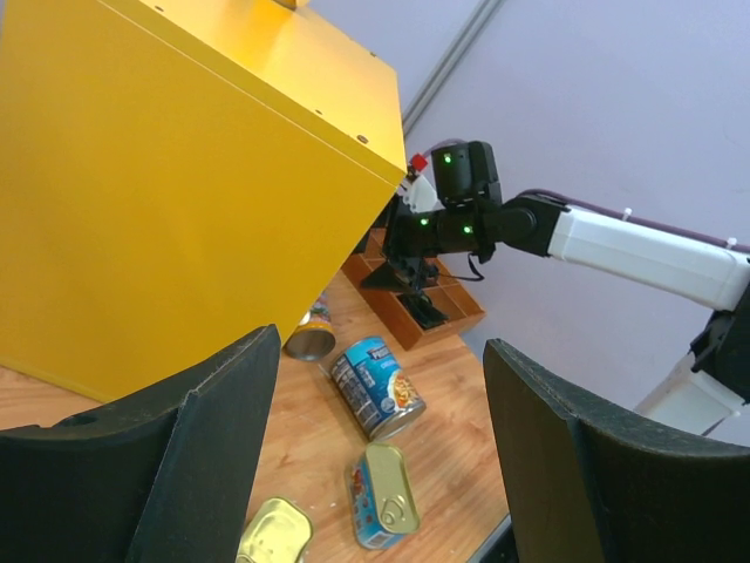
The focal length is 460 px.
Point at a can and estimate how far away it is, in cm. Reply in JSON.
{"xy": [373, 384], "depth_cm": 57.1}
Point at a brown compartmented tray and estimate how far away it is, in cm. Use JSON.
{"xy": [449, 296], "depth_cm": 93.4}
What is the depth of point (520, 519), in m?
0.10
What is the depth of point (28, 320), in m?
0.37
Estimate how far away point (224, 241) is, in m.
0.33
